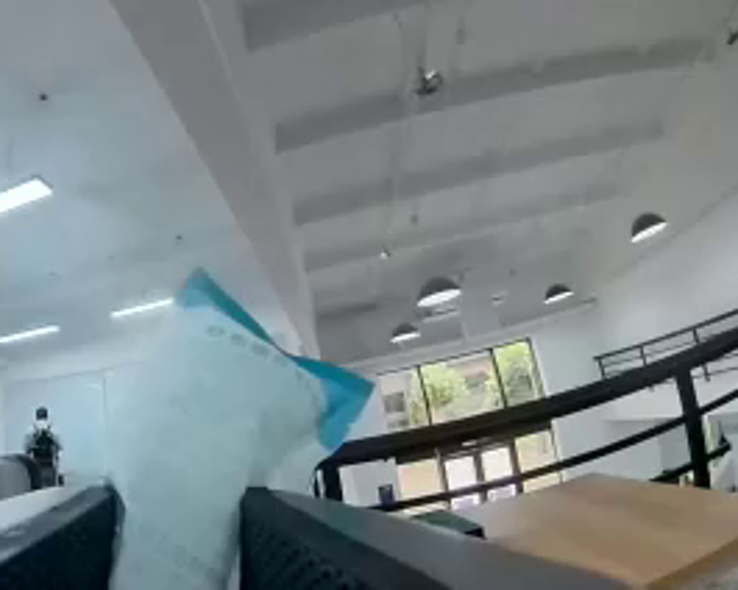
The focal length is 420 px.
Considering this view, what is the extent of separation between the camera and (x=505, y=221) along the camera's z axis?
743.7 centimetres

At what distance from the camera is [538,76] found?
4573 mm

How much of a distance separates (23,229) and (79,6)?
10.790 ft

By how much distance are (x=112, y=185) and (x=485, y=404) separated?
8.053 m

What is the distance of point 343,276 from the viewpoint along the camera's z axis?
7.976 m

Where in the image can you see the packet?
(199, 468)

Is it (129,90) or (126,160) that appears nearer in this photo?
(129,90)

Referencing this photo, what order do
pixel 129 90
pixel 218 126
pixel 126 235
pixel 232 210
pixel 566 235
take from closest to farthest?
pixel 218 126
pixel 232 210
pixel 129 90
pixel 126 235
pixel 566 235

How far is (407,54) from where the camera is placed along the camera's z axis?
3712 millimetres

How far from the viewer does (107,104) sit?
9.275 feet

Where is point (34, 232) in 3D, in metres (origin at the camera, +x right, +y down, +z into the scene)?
(-4.033, -0.810, 4.036)

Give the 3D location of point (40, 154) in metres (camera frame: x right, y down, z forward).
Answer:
(-2.944, -1.384, 2.974)

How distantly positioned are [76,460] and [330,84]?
645.2cm

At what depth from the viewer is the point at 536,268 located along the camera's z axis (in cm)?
900.3

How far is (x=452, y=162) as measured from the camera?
584.6 cm

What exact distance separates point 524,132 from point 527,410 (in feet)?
16.152

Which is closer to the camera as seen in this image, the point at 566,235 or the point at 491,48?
the point at 491,48

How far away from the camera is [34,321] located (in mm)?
5597
